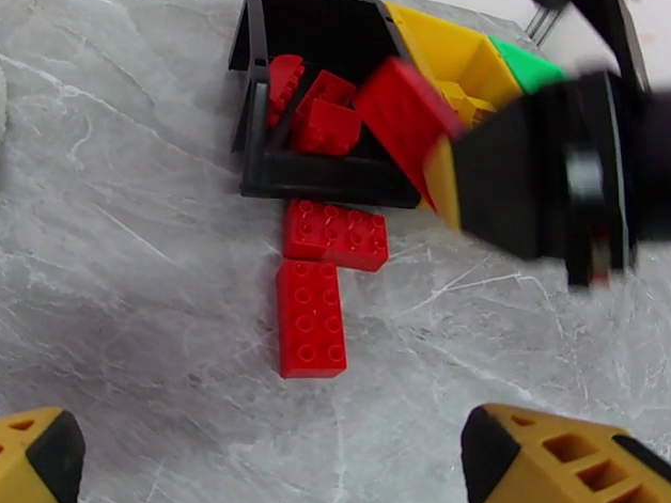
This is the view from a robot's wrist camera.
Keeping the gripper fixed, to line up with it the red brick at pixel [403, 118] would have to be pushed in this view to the left.
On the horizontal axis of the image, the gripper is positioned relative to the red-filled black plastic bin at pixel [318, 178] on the left.
